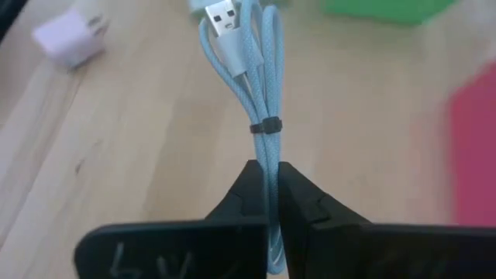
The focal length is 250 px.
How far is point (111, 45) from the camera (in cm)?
25.7
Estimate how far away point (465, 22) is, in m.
0.316
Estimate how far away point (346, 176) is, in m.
0.235
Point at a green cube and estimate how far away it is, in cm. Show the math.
Location: (407, 12)
Edges: (332, 12), (437, 12)
Apparent span = 437 - 332 = 105 px
True span: about 11.3 cm
Depth = focal length * true span / apparent span = 250 * 11.3 / 105 = 26.9 cm
